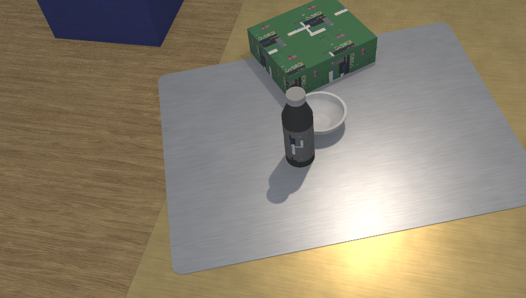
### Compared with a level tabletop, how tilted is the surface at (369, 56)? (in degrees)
90°

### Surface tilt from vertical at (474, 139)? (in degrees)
90°

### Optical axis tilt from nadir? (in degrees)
39°

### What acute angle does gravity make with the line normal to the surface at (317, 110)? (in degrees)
30°

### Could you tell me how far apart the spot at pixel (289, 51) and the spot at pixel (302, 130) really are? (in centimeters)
22.5 cm

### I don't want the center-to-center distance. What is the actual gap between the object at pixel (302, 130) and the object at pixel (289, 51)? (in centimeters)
10.6 cm

